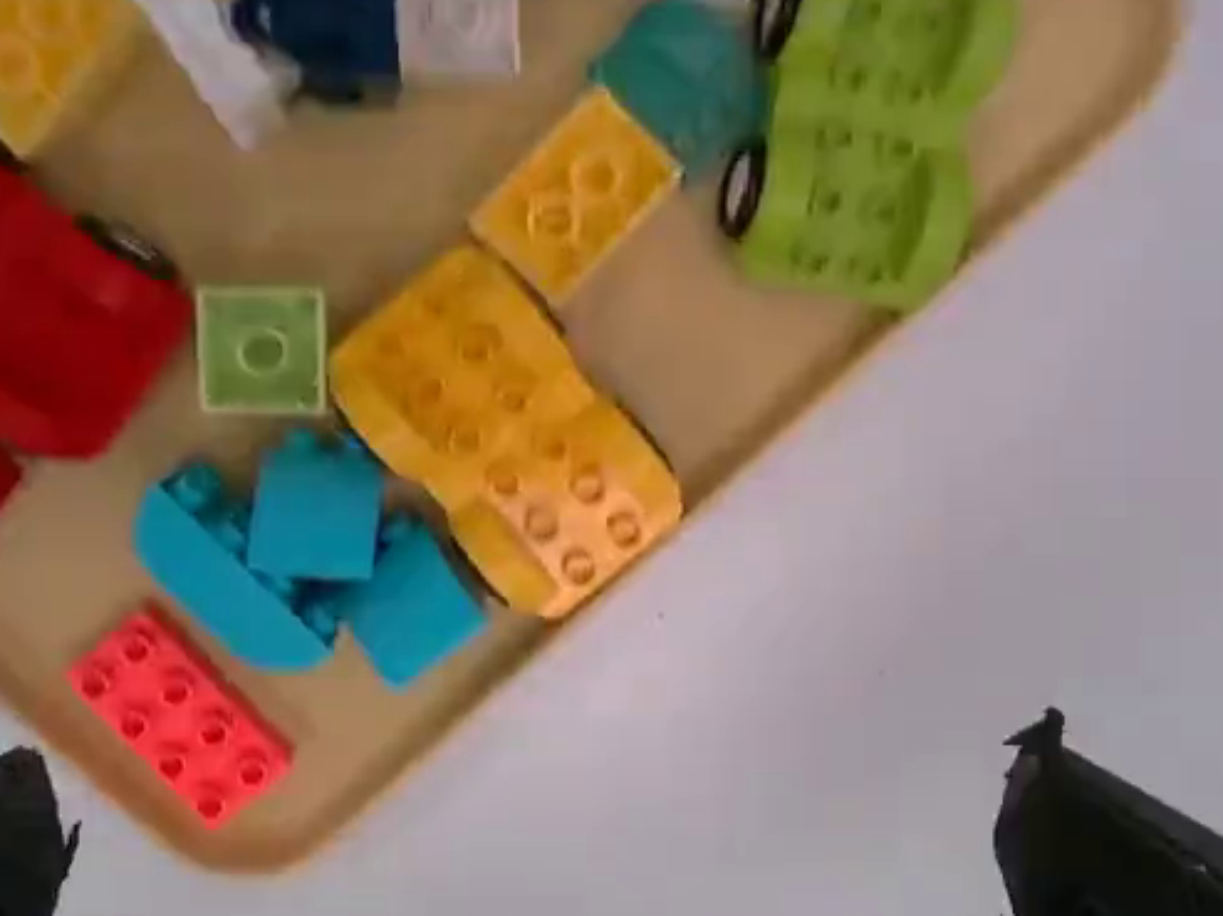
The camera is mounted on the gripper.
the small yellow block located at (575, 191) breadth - 33 mm.
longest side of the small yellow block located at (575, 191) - 48 mm.
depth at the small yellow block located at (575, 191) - 248 mm.
